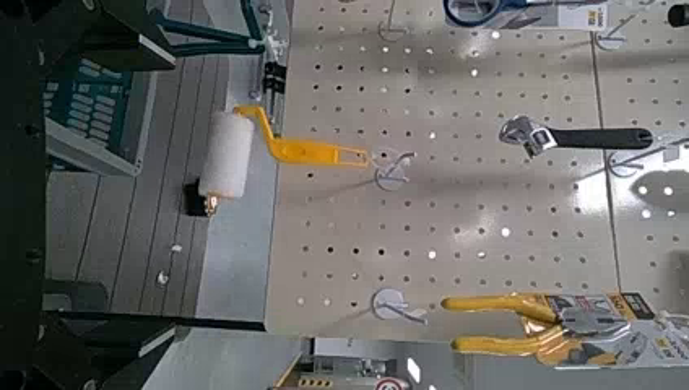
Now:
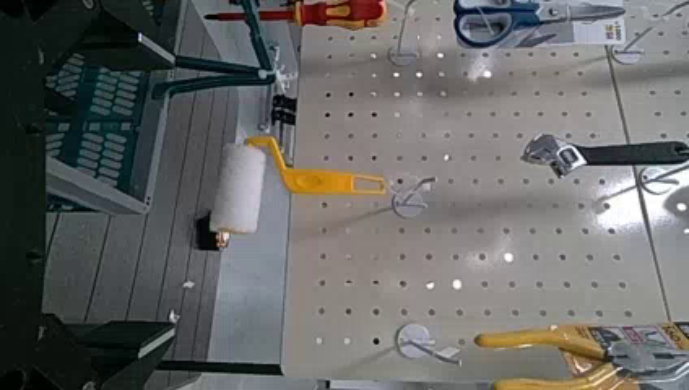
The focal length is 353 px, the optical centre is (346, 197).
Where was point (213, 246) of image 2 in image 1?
[202, 212]
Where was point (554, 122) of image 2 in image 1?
[535, 104]
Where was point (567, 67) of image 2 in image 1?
[552, 50]
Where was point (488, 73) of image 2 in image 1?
[475, 53]
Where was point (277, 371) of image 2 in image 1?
[260, 328]
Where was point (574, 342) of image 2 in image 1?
[530, 307]
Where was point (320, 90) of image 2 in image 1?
[310, 61]
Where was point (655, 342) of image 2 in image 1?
[602, 309]
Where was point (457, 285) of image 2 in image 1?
[432, 255]
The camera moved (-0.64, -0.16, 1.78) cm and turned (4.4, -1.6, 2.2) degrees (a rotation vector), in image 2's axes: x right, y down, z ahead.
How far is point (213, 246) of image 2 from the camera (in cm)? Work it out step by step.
In image 1: (202, 212)
Lens distortion: small
Without the rotation = (202, 212) rotated by (-4.4, 1.6, -2.2) degrees = (214, 244)
Shift in y = 244 - 246 = -2 px, too small to triangulate
Depth ≈ 82.4 cm
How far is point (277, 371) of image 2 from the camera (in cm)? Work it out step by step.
In image 1: (260, 328)
Lens distortion: small
Without the rotation = (260, 328) rotated by (-4.4, 1.6, -2.2) degrees = (273, 362)
Shift in y = 362 - 371 = -9 px, too small to triangulate
Depth ≈ 35.9 cm
